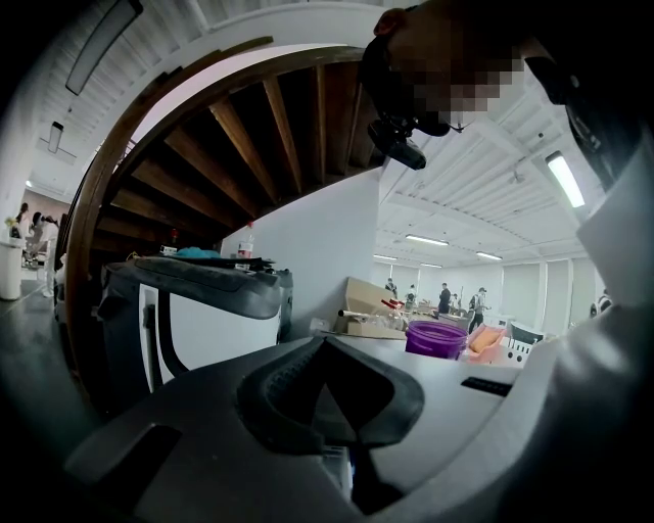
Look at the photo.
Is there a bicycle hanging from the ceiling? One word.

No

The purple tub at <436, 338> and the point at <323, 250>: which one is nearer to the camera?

The purple tub at <436, 338>

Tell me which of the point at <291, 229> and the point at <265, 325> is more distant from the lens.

The point at <291, 229>

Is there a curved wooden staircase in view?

Yes, there is.

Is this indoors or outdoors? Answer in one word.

Indoors

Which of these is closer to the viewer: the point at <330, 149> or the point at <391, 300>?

The point at <391, 300>

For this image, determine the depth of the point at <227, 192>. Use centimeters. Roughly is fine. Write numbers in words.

One hundred three centimetres

